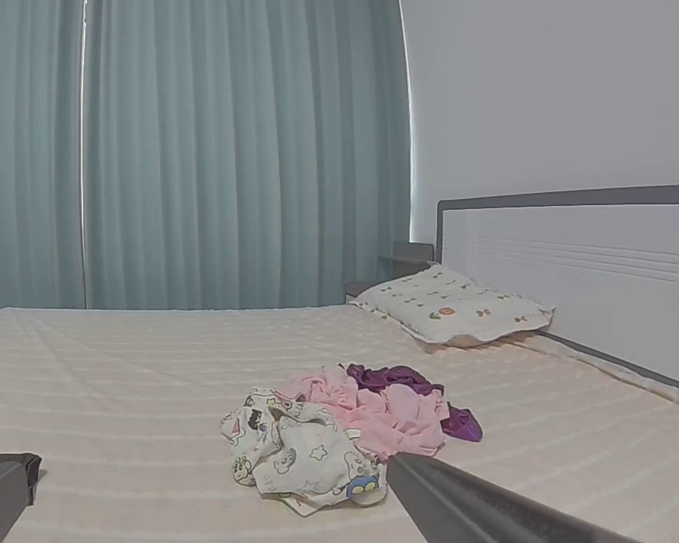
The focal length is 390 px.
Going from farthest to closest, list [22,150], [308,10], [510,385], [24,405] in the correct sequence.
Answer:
[308,10]
[22,150]
[510,385]
[24,405]

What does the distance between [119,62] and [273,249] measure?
1236 millimetres

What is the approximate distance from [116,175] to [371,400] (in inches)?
64.42

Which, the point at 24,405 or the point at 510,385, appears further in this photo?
the point at 510,385

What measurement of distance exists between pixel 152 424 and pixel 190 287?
131.4 centimetres

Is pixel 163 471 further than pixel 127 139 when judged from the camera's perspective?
No

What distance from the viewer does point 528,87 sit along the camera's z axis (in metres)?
1.323

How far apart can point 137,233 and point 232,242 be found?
474 mm

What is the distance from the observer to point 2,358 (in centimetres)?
77.4

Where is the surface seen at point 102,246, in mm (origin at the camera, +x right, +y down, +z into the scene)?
(-1133, -124, 1681)

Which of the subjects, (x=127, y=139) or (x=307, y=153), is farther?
(x=307, y=153)

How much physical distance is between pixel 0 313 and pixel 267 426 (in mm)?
1413

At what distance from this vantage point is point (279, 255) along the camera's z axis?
1982mm

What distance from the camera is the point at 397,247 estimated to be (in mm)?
2170

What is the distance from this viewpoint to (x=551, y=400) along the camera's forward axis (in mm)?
832

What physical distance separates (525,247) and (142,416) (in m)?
1.286

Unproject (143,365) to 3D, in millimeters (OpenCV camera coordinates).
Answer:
(-473, 241, 881)

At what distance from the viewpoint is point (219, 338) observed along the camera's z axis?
1.183 meters

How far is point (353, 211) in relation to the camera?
209.5cm

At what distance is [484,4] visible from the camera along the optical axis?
4.690 feet

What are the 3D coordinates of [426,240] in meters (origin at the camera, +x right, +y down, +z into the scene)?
(0.434, -0.150, 2.046)

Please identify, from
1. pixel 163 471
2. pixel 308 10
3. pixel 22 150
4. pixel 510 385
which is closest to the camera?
pixel 163 471

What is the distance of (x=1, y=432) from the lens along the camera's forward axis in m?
0.467
